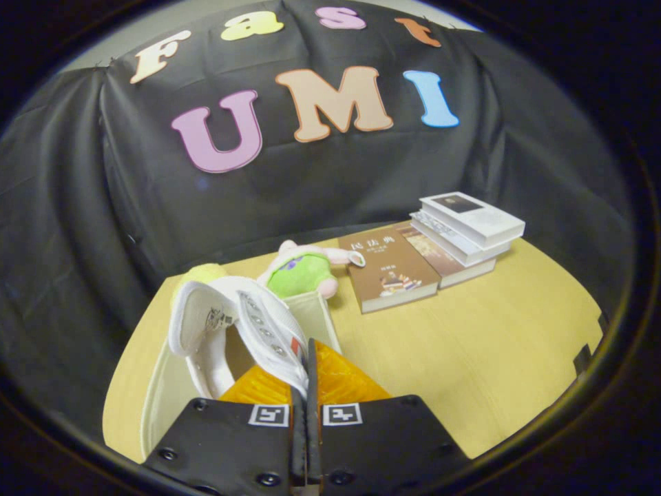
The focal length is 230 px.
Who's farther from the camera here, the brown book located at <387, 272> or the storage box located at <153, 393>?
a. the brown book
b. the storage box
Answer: a
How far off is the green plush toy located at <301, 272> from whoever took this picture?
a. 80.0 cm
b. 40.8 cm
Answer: b
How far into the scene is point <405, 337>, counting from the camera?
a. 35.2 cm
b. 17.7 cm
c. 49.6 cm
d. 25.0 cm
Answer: a
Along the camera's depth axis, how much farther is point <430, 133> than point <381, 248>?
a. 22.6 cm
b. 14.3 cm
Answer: b
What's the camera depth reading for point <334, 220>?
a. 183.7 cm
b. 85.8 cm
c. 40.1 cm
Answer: b
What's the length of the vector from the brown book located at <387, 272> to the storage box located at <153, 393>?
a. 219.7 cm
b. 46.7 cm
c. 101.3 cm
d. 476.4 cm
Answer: b
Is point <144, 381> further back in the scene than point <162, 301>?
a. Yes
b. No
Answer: b
